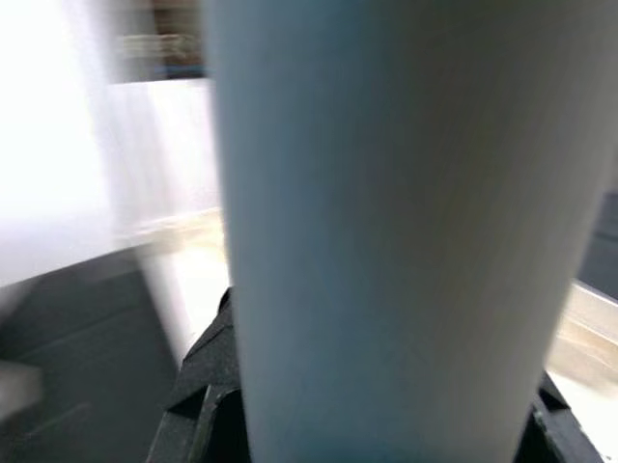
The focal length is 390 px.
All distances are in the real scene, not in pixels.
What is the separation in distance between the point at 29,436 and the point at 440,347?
29.9 centimetres

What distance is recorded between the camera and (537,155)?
0.048m

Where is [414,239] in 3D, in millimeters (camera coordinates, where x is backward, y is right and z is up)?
(-52, 14, -1)

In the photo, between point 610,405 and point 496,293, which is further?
point 610,405

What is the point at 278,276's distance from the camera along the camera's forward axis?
2.28 inches

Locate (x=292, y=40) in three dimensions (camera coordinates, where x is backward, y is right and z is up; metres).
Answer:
(-0.048, -0.002, 0.024)

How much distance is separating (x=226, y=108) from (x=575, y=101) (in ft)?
0.150

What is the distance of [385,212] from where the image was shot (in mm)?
52

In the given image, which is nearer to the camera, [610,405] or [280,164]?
[280,164]

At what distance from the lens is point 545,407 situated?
63mm

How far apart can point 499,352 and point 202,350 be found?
0.167 feet

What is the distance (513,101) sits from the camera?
0.045 meters

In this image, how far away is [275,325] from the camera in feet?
0.198

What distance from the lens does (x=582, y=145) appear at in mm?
49

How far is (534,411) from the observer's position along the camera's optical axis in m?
0.064

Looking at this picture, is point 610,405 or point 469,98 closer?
point 469,98

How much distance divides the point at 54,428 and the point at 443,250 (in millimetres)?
300

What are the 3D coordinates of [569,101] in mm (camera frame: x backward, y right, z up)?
(-46, 31, 15)

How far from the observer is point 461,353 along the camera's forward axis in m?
0.057

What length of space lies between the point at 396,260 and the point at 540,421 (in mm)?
37

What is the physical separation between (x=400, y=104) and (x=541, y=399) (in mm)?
55
